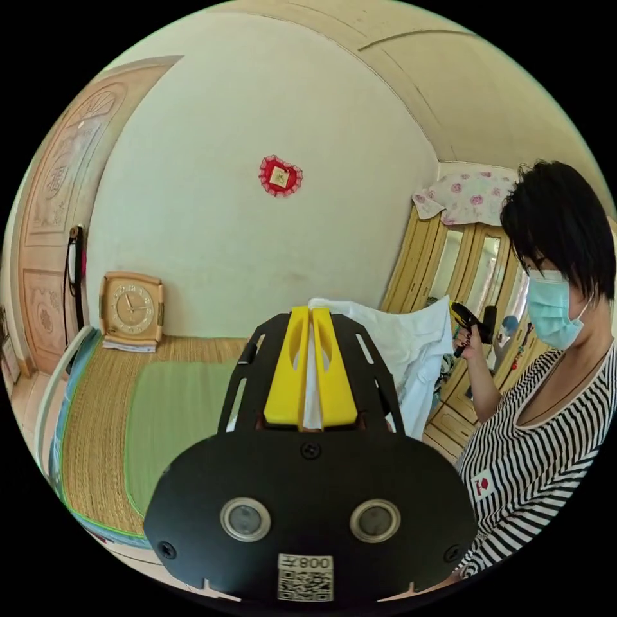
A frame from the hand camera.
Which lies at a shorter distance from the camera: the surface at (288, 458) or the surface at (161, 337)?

surface at (288, 458)

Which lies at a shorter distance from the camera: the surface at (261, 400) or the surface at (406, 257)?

surface at (261, 400)

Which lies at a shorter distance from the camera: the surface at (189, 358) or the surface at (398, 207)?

surface at (189, 358)

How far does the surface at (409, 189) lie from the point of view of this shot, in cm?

135.7

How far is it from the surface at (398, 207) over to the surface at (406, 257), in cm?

50.1

